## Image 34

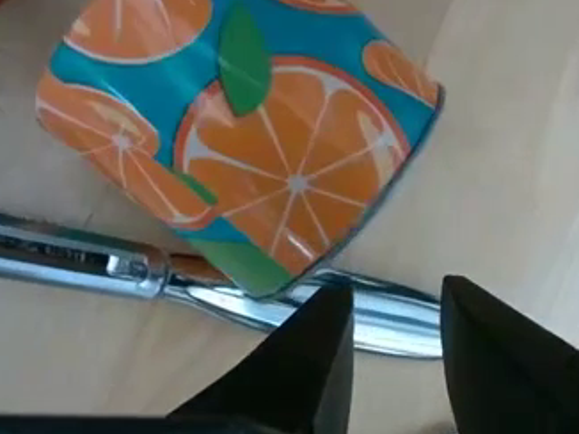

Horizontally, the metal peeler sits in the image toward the left.
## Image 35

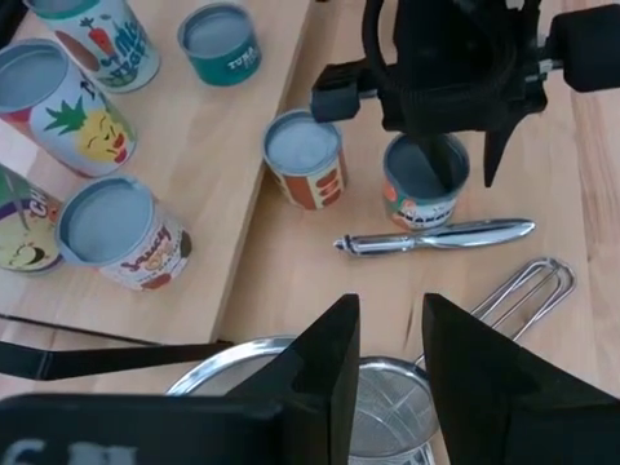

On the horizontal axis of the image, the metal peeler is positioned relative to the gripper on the right.
